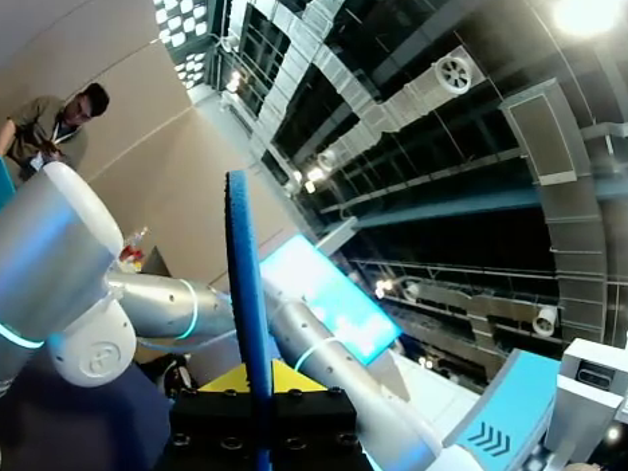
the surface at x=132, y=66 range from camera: 64.6 inches
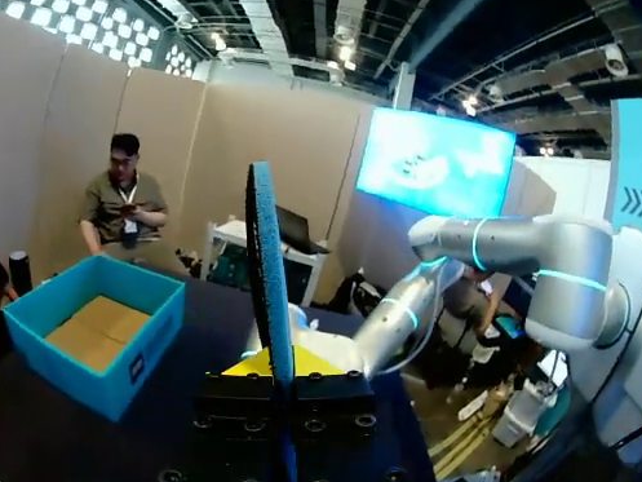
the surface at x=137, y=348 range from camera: 15.2 inches
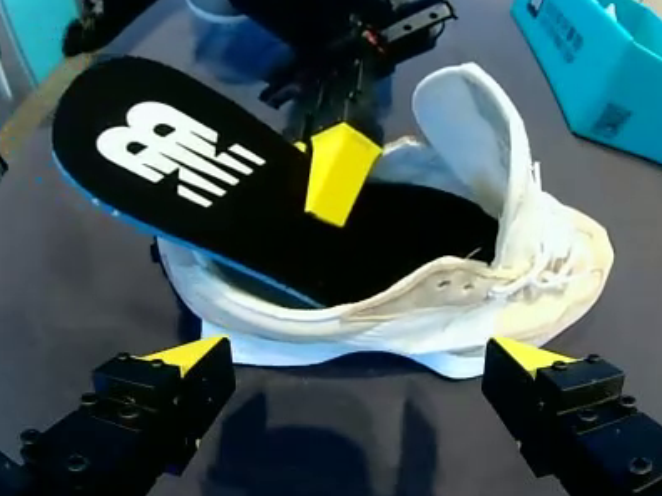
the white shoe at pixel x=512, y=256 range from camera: 5.0 inches
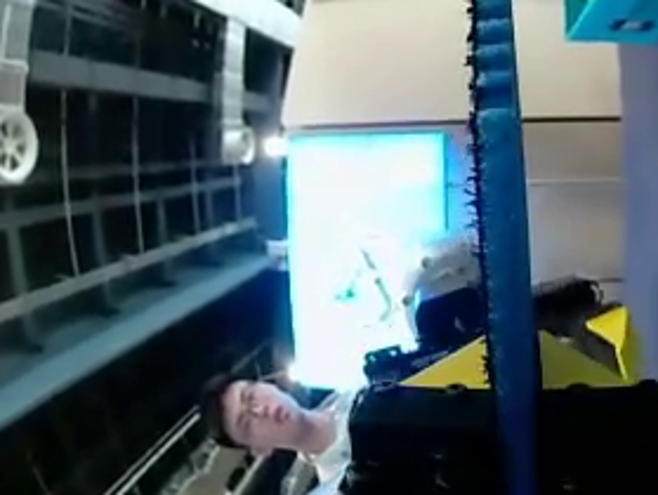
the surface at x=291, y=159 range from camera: 77.9 inches
